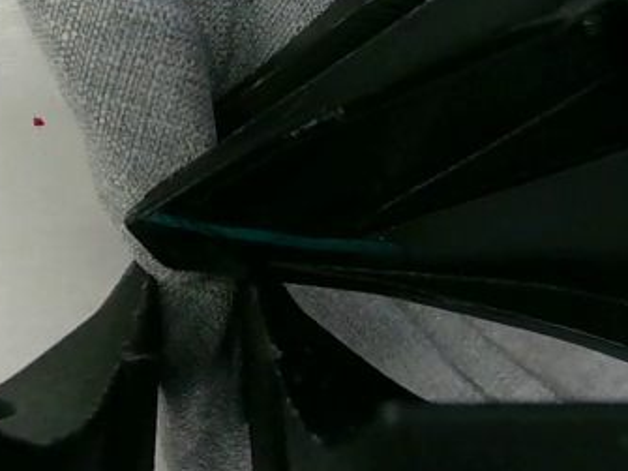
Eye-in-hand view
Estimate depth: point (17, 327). Point (17, 327) is at a depth of 14.6 centimeters.
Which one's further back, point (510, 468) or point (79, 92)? Measured from the camera, the farther of point (510, 468) and point (79, 92) is point (79, 92).
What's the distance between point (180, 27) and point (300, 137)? The estimated distance from point (300, 137) to point (180, 27) is 2.7 centimeters.
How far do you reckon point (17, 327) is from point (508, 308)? The 3D distance between point (17, 327) and point (508, 308) comes to 9.5 centimeters.
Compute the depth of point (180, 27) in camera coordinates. Point (180, 27) lies at roughly 11.0 centimeters from the camera.
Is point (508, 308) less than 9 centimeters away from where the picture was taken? no
